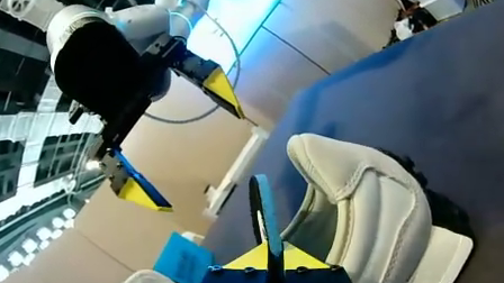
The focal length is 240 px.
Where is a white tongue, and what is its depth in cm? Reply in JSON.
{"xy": [330, 164], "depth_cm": 10.5}
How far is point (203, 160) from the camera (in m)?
2.217
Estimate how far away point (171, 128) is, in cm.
211.1
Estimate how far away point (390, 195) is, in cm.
10.2
